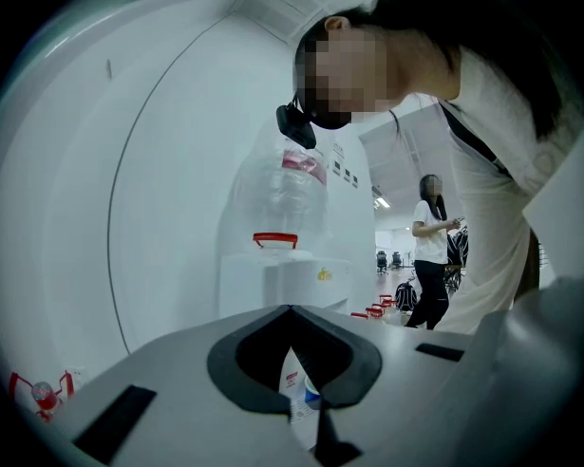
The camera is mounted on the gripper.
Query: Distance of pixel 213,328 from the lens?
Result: 6.5 centimetres
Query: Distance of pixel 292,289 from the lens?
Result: 24.1 centimetres
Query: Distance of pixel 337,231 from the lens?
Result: 87.2 centimetres
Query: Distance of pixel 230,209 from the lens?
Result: 45.3 centimetres
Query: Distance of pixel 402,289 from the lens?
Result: 208.6 centimetres
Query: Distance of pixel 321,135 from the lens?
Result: 41.6 centimetres
